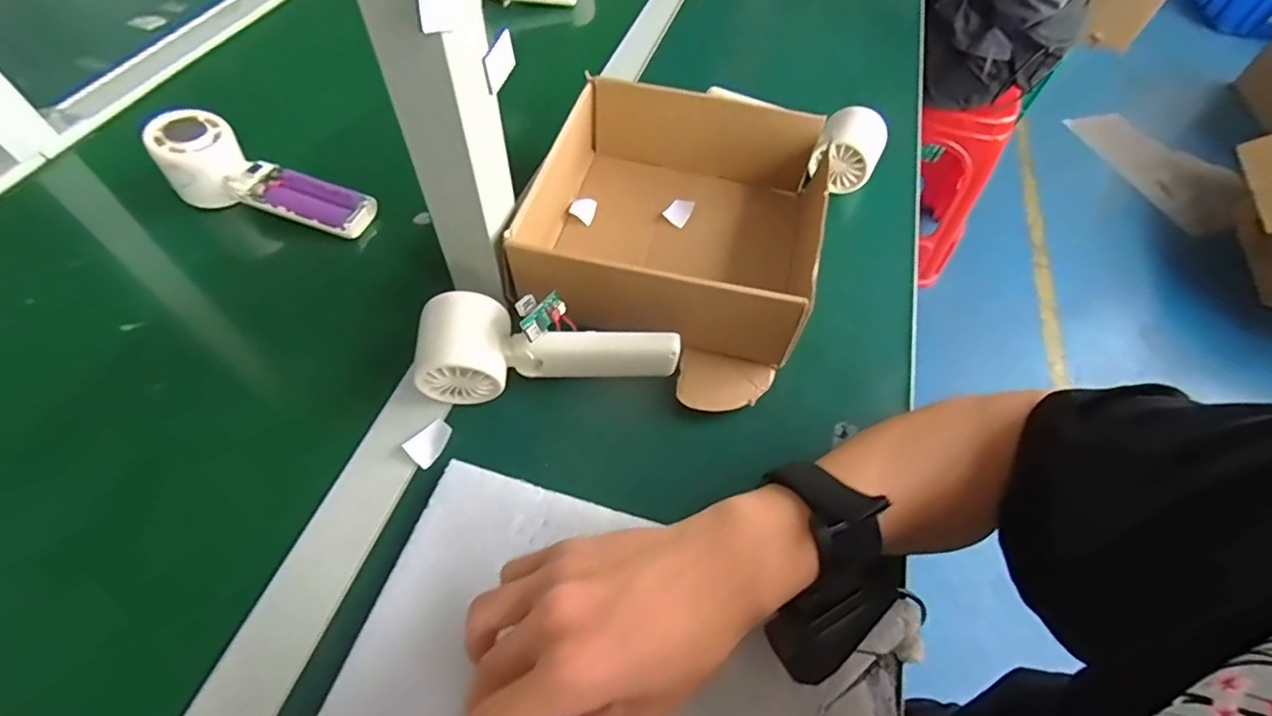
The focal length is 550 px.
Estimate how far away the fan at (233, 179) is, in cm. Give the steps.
Edges: (145, 126), (358, 237)
True size ≈ 19.1 cm
Size in pixels = √((358 − 145)² + (237 − 126)²) = 240 px
Distance = focal length × true size / size in pixels = 550 × 19.1 / 240 = 43.8 cm
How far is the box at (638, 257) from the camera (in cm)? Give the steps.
Edges: (687, 90), (687, 407)
True size ≈ 24.1 cm
Size in pixels = 407 − 90 = 317 px
Distance = focal length × true size / size in pixels = 550 × 24.1 / 317 = 41.8 cm
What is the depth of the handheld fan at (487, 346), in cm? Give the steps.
Edges: (418, 322), (672, 373)
True size ≈ 16.7 cm
Size in pixels = √((672 − 418)² + (373 − 322)²) = 259 px
Distance = focal length × true size / size in pixels = 550 × 16.7 / 259 = 35.5 cm
